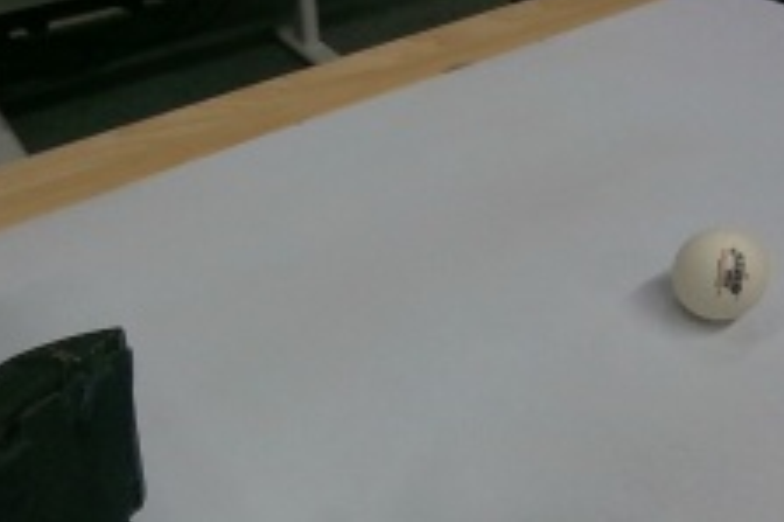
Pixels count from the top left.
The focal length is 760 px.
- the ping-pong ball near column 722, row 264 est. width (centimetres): 4.0
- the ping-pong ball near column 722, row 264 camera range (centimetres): 31.3
